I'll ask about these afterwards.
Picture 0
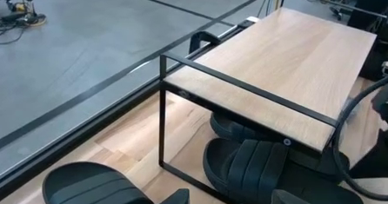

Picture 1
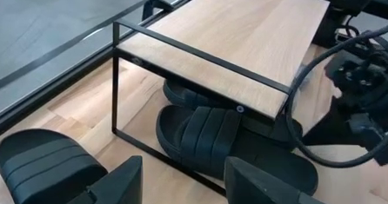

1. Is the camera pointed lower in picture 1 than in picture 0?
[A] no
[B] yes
[B]
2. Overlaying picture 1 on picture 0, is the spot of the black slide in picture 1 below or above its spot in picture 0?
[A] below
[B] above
[B]
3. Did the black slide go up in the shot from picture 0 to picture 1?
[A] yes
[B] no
[A]
